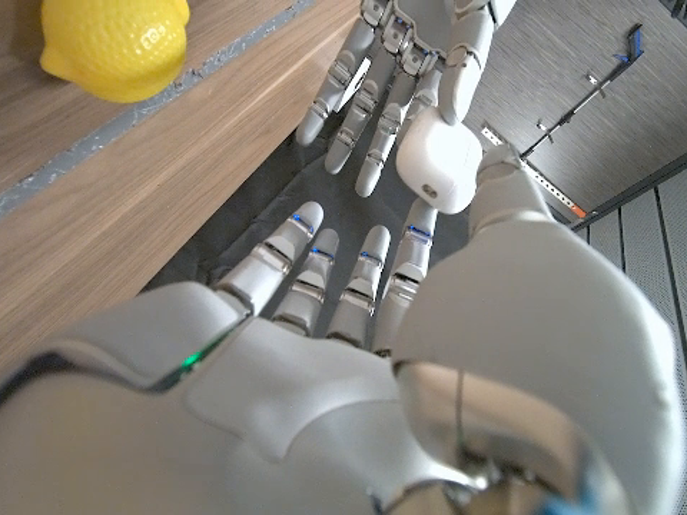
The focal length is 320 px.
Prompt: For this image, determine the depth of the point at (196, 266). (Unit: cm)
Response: ~53.2 cm

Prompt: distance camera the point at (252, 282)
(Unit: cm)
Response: ~10.6 cm

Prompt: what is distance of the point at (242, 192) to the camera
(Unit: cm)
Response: ~62.2 cm

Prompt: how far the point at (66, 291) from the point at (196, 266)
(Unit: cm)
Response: ~20.2 cm

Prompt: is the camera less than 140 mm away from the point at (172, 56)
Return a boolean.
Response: false

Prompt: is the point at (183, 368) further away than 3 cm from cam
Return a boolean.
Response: true

